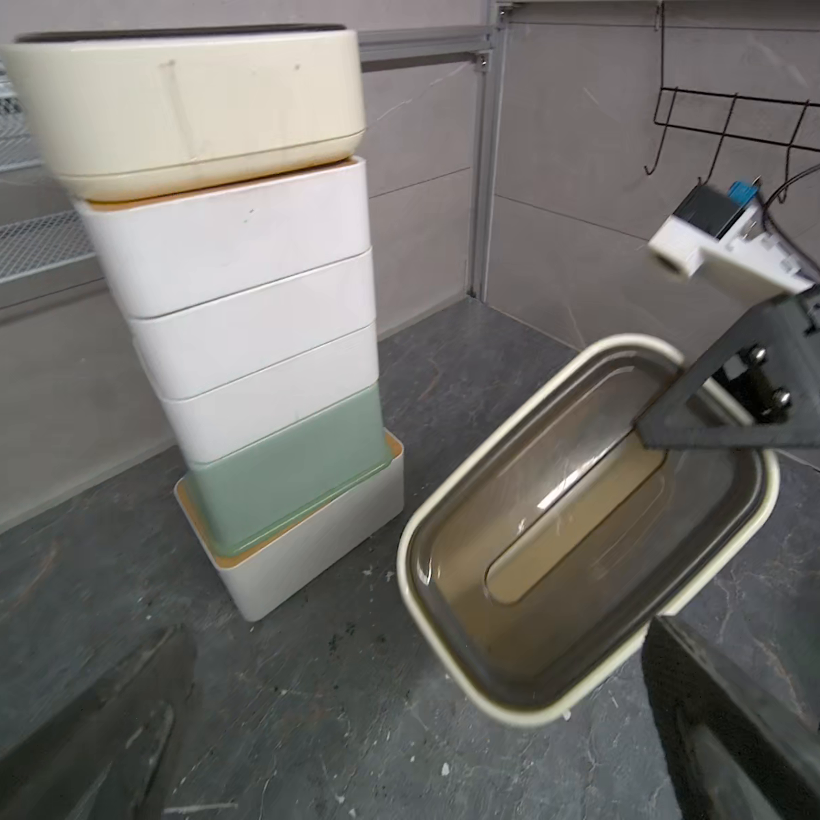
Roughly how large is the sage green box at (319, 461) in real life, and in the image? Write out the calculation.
Real size ≈ 17.2 cm
Endpoints: (203, 513), (383, 434)
Size in the image = √((383 − 203)² + (513 − 434)²) = 197 px
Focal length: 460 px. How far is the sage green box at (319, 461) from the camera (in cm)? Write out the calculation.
Depth = focal length × real size / size in the image = 460 × 17.2 / 197 = 40.2 cm
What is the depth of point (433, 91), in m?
0.734
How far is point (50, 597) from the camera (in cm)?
48.1
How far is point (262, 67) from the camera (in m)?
0.259
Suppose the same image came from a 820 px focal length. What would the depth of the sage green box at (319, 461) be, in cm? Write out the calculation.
Depth = focal length × real size / size in the image = 820 × 17.2 / 197 = 71.6 cm
